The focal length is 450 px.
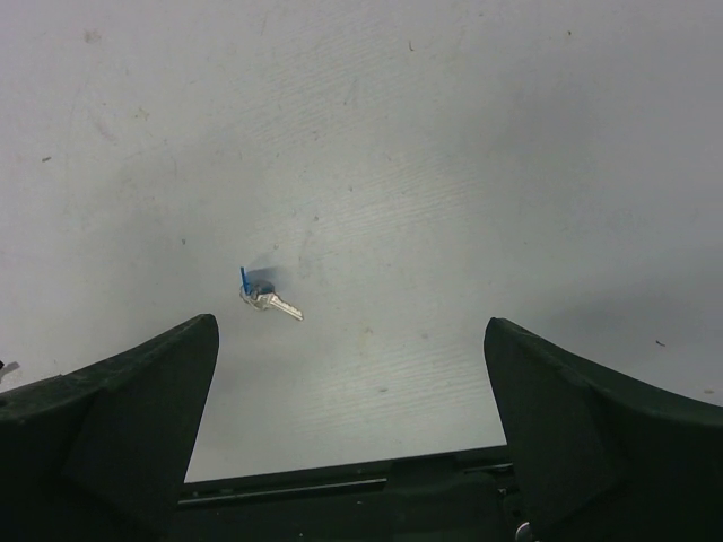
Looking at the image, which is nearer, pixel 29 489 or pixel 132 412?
pixel 29 489

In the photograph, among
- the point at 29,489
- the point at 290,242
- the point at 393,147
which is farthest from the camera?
the point at 290,242

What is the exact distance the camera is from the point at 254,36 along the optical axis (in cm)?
37.7

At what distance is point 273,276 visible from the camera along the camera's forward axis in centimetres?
38.2

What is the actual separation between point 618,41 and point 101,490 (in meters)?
0.372

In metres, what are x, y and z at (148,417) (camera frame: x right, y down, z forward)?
(-0.047, 0.033, 0.099)

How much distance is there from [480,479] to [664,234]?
22.3 cm

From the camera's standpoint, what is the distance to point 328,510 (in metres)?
0.380

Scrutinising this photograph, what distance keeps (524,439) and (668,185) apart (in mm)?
265

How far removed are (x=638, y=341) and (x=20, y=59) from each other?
0.625m

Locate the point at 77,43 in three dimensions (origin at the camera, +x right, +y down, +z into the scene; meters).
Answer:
(-0.278, -0.223, 0.434)

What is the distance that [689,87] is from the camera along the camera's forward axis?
291mm

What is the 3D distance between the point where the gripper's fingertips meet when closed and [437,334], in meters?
0.209

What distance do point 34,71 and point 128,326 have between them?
0.925 feet

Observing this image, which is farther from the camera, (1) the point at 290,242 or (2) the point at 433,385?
(1) the point at 290,242

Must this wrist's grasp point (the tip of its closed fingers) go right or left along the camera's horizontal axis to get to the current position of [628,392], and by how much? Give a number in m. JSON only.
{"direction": "right", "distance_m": 0.054}

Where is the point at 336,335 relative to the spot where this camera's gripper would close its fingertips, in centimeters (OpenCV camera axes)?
(-1.6, 3.6, 22.0)

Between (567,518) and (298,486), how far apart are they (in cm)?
34.1

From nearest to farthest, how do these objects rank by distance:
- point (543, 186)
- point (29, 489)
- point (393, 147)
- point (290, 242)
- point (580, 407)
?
point (29, 489) < point (580, 407) < point (543, 186) < point (393, 147) < point (290, 242)

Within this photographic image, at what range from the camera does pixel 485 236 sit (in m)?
0.332

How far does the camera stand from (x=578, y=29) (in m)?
0.307

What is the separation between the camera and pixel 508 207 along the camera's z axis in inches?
12.82

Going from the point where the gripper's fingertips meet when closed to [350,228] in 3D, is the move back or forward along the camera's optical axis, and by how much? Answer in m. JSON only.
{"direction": "forward", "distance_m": 0.211}

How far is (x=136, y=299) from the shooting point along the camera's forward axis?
42.4cm

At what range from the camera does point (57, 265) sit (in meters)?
0.451

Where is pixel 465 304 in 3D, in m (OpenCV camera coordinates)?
(0.081, 0.026, 0.338)

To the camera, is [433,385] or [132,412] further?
[433,385]
